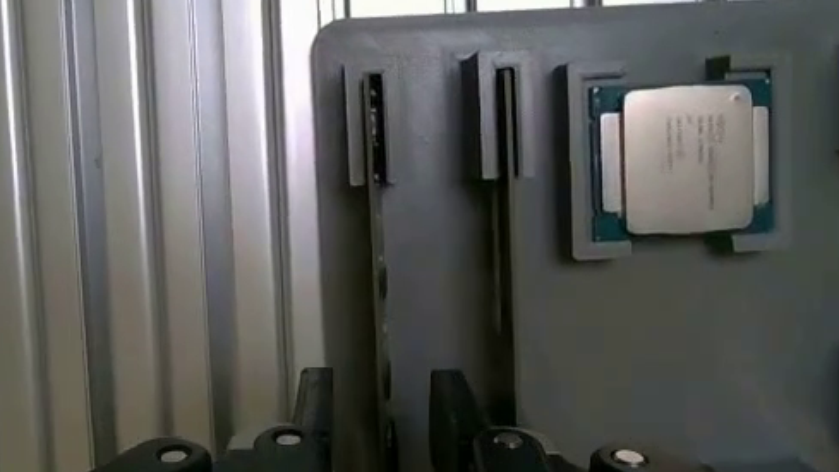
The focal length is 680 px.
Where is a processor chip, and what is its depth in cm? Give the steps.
Location: (690, 172)
Endpoints: (683, 85), (693, 233)
Size in the image = sqrt((693 - 683)**2 + (233 - 85)**2) = 148 px
Actual size ~ 4.2 cm
Depth = focal length * actual size / size in the image = 680 * 4.2 / 148 = 19.3 cm
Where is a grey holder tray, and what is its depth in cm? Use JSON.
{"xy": [694, 347], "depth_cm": 20.9}
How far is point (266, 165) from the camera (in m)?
0.215
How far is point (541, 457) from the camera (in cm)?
10.2
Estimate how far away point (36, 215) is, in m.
0.217
